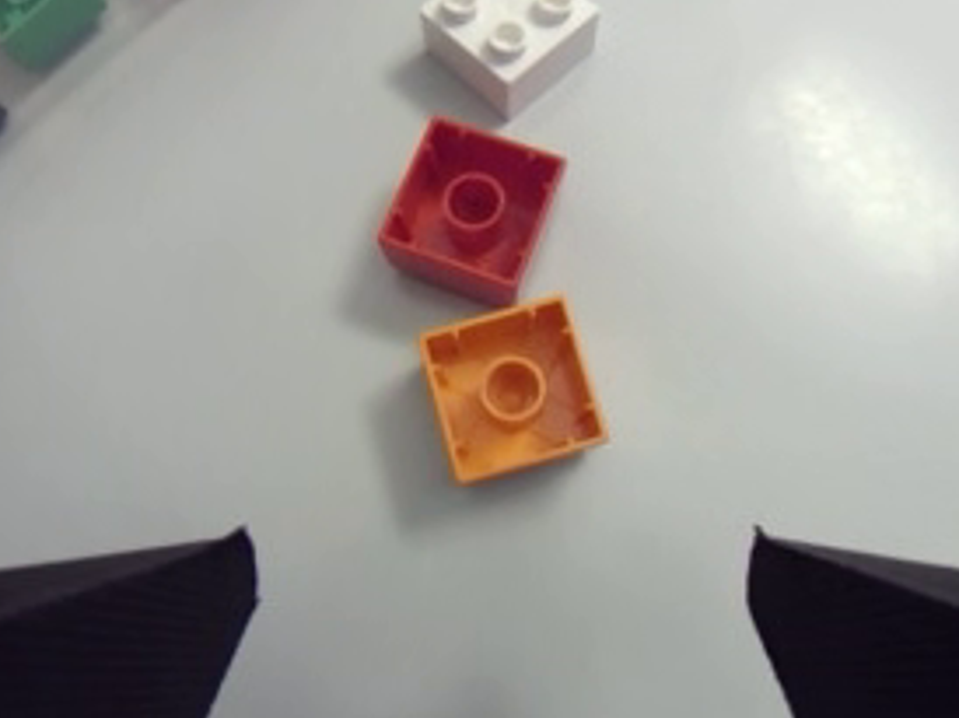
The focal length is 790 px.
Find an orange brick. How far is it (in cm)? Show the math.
Position in the image: (505, 369)
Edges: (435, 411), (583, 370)
Size in the image = sqrt((583 - 435)^2 + (411 - 370)^2) = 154 px
True size ≈ 3.3 cm
Distance from the camera = focal length * true size / size in the image = 790 * 3.3 / 154 = 16.9 cm
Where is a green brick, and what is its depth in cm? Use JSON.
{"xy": [36, 1], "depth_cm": 16.3}
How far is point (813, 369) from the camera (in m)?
0.18
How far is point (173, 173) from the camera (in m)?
0.19
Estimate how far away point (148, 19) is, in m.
0.20
